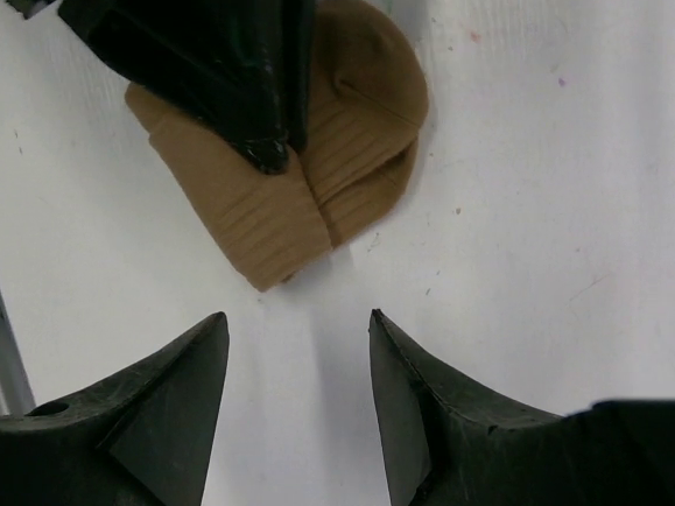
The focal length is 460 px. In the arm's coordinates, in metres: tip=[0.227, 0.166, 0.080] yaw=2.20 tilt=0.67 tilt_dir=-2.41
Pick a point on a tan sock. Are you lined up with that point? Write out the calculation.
Tan sock: pixel (273, 223)
Spot straight below the gripper: (315, 275)
Gap right in the image ≈ -0.014 m
Gap up in the image ≈ 0.028 m
Image right, in the arm's axes = (cos(yaw), sin(yaw)) = (cos(2.20), sin(2.20)) = (-0.589, 0.808)
Image up, in the arm's axes = (-sin(yaw), cos(yaw)) = (-0.808, -0.589)
Move = gap right · image right + gap up · image up = -0.014 · (-0.589, 0.808) + 0.028 · (-0.808, -0.589) = (-0.014, -0.028) m
Goal = tip + move = (0.227, 0.166) + (-0.014, -0.028) = (0.213, 0.138) m
Length of the move = √((-0.014)² + (-0.028)²) = 0.031 m
Lined up (within 0.02 m)? 0.031 ≥ 0.02, so no
